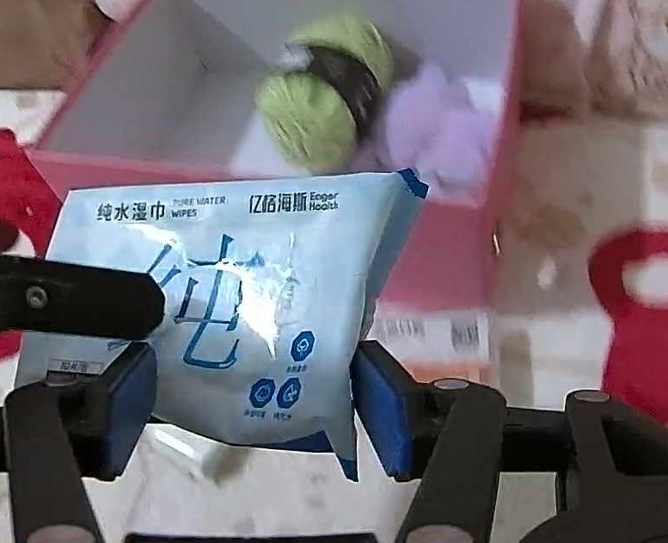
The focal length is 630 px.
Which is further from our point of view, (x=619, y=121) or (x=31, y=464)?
(x=619, y=121)

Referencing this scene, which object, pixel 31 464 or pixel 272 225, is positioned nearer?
pixel 31 464

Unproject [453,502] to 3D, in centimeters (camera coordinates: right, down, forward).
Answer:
(1.4, 2.6, 6.8)

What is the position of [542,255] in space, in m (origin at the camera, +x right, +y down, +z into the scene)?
(0.125, -0.008, 0.373)

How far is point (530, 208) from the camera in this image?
393mm

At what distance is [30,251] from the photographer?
450mm

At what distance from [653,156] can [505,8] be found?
0.140m

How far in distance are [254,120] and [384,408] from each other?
40.5 cm

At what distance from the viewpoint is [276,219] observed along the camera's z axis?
131 millimetres

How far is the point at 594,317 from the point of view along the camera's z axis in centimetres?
34.0

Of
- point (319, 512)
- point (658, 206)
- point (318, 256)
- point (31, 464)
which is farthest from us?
point (658, 206)

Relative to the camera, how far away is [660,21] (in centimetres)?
36.0

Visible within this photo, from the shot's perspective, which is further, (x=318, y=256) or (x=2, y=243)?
(x=2, y=243)

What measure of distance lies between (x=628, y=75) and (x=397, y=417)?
0.382 meters

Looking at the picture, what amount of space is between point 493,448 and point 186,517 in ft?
0.902

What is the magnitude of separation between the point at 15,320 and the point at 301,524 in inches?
9.05

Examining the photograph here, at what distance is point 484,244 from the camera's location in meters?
0.296

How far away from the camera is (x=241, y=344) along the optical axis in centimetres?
12.6

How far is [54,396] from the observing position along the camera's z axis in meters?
0.087

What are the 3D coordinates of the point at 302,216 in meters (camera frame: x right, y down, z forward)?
(-0.006, -0.011, 0.130)

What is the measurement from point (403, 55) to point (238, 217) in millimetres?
357

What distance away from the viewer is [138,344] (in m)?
0.120

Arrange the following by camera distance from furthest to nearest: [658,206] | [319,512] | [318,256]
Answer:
[658,206]
[319,512]
[318,256]
